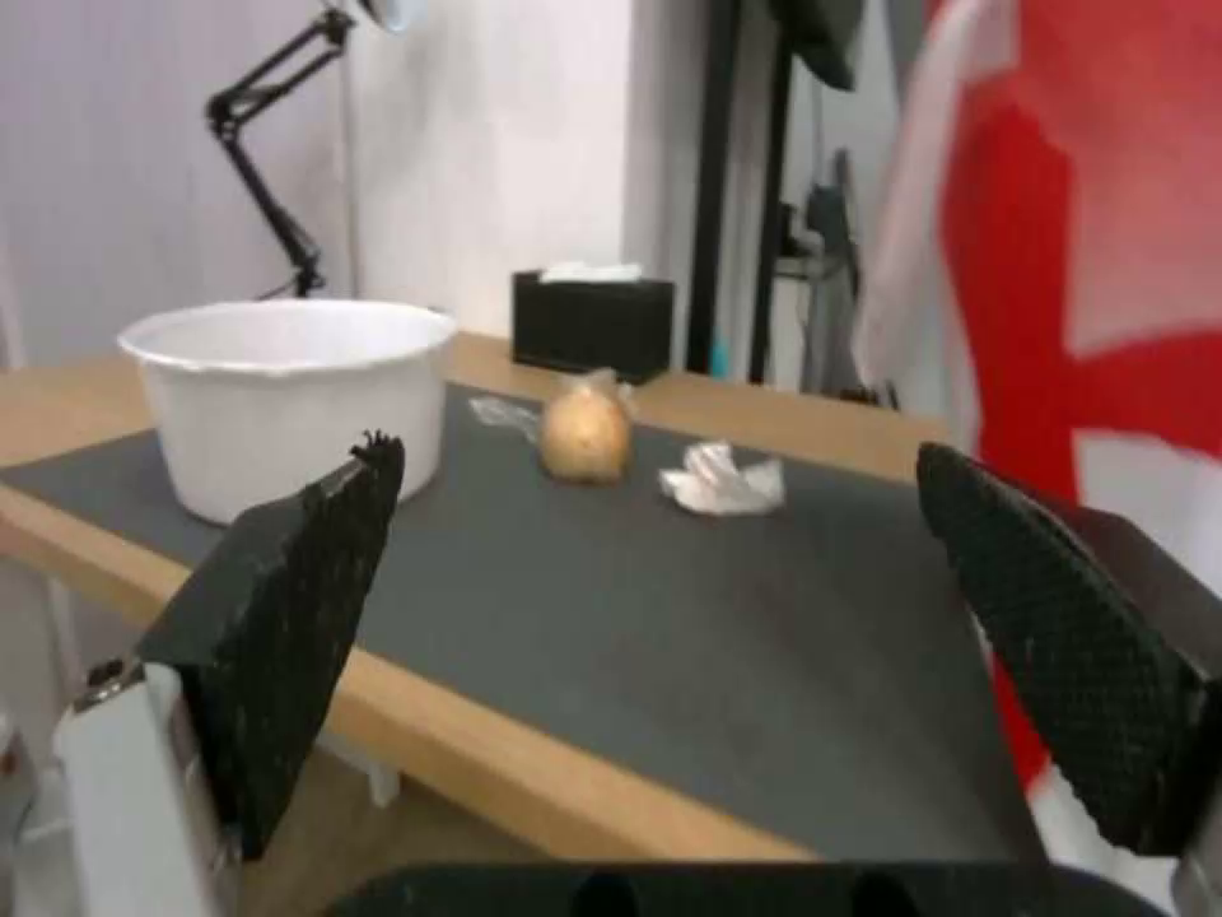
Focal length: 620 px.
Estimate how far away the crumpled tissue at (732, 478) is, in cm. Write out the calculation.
Physical size ≈ 10.5 cm
Endpoints: (658, 478), (783, 478)
Size in the image = 783 − 658 = 125 px
Depth = focal length × physical size ÷ size in the image = 620 × 10.5 ÷ 125 = 52.1 cm
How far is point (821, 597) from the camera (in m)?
0.39
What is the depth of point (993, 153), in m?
0.24
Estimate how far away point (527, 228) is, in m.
1.01
